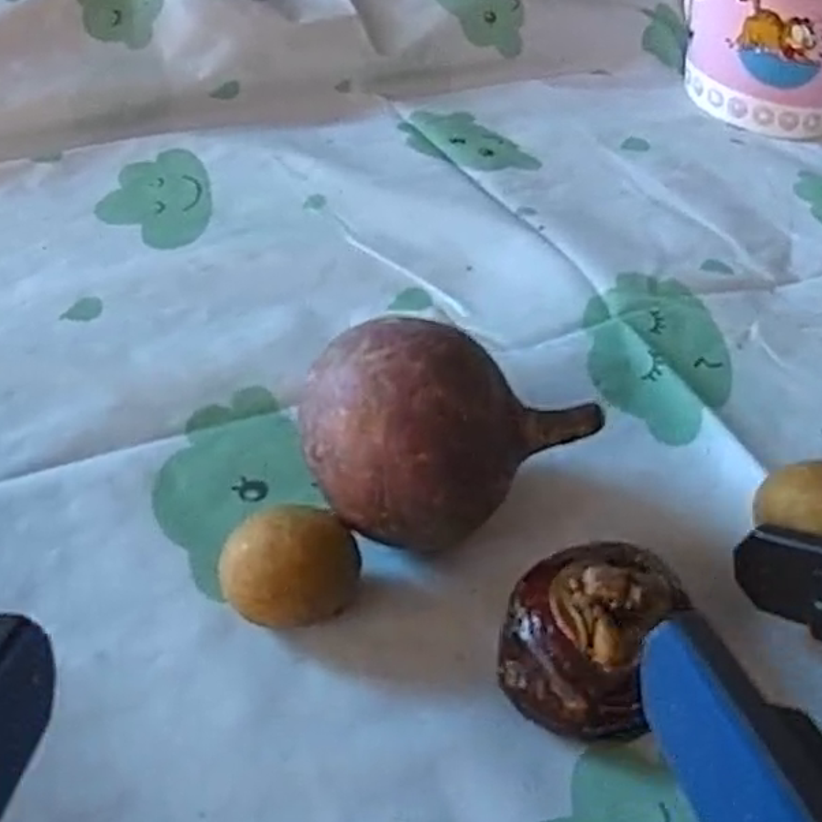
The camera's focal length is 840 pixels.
Say whether the dark brown round fruit at pixel column 419, row 434 appears up or down from the pink cartoon cup in the image. -> Down.
The dark brown round fruit at pixel column 419, row 434 is the goal; which way does the pink cartoon cup move relative to the camera: farther or closer? -> Closer.
For a robot that picked up the dark brown round fruit at pixel column 419, row 434, which way would it carry it to reach the pink cartoon cup, left or right in the frame? -> Right.
if the fingers only open to 2cm, is the dark brown round fruit at pixel column 419, row 434 too wide for them? (yes/no) -> Yes.
